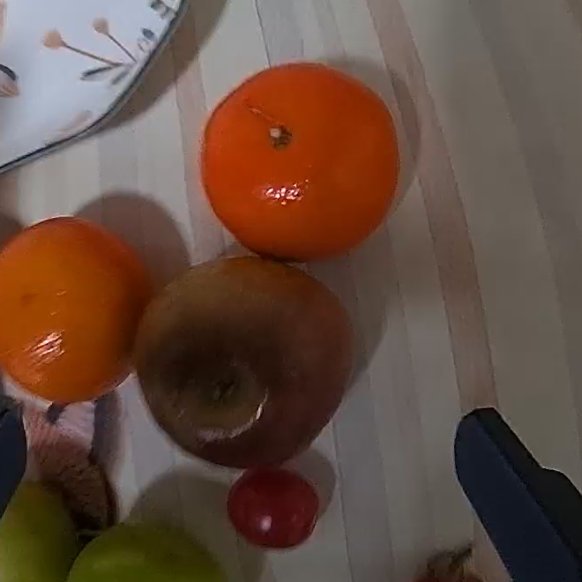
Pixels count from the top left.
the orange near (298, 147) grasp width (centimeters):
5.8
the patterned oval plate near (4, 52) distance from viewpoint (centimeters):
24.2
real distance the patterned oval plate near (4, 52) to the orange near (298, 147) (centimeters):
18.0
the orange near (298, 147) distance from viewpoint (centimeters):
14.6
